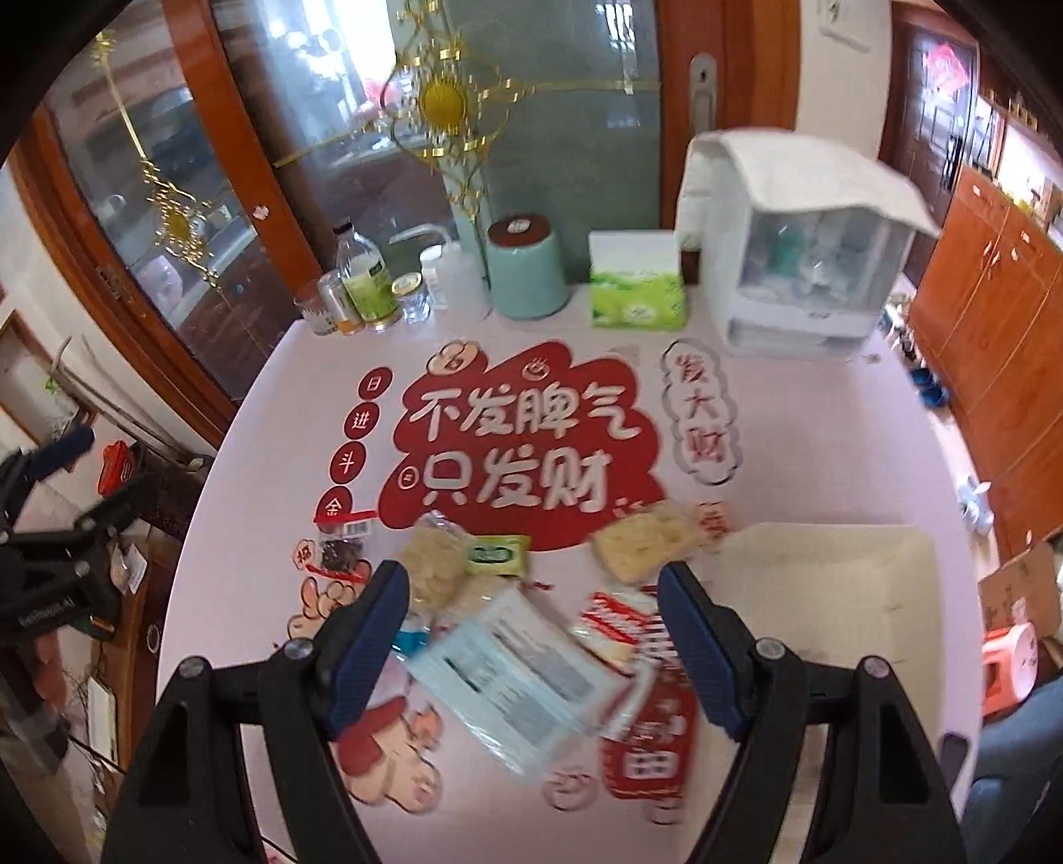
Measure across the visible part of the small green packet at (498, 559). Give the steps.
Physical size ≈ 4.0 cm
Edge pixels: (497, 576), (500, 535)
Size in pixels = √((500 − 497)² + (576 − 535)²) = 41 px
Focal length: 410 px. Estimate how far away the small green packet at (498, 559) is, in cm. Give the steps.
Depth = focal length × physical size / size in pixels = 410 × 4.0 / 41 = 40.0 cm
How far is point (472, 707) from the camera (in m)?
0.283
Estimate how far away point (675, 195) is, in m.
0.476
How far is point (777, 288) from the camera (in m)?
0.385
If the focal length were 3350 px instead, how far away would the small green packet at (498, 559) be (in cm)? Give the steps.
Depth = focal length × physical size / size in pixels = 3350 × 4.0 / 41 = 326.8 cm
